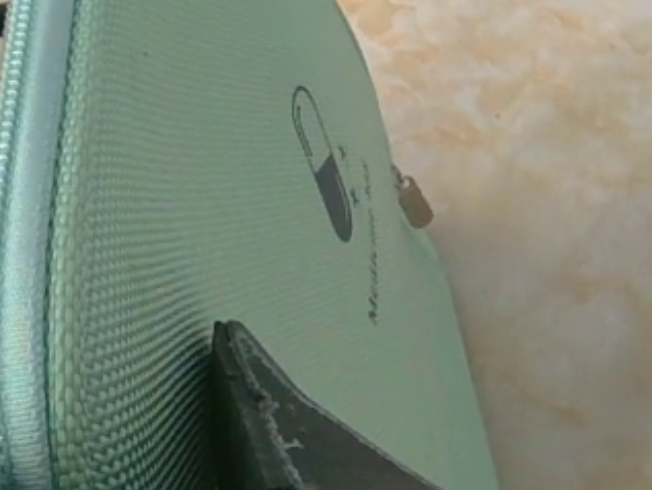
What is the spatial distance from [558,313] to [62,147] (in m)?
0.336

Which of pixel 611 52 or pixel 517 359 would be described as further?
pixel 611 52

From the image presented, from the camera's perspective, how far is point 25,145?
104 mm

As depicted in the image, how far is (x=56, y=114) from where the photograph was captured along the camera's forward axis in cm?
10.8

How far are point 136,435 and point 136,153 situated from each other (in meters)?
0.040

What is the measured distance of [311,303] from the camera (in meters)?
0.187

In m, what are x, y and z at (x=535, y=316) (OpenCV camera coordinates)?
(0.089, 0.031, 0.416)

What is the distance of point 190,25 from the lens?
0.157 metres

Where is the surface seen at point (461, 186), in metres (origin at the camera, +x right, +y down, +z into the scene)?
(0.065, -0.029, 0.460)

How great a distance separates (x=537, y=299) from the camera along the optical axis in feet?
1.376

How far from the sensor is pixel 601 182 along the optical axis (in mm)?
434

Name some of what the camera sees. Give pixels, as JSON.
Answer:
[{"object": "pill logo", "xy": [326, 161]}]

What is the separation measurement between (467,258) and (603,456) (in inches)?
4.22

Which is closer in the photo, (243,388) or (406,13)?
(243,388)

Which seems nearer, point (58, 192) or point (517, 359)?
point (58, 192)

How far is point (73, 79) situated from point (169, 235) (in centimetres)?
2.8

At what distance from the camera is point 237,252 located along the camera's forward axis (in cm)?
15.2

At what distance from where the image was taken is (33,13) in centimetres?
11.4
